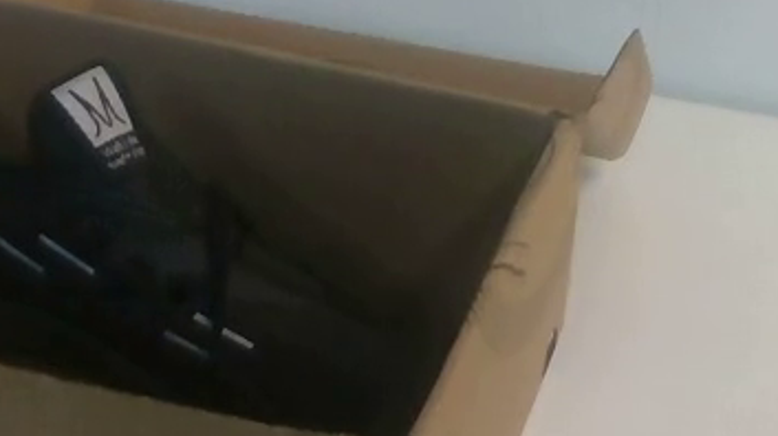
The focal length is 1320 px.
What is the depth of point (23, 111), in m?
0.584
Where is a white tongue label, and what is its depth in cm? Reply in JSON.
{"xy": [91, 97], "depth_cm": 50.6}
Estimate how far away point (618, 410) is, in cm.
54.8
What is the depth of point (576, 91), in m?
0.717
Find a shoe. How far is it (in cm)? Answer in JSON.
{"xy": [84, 263], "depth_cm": 49.8}
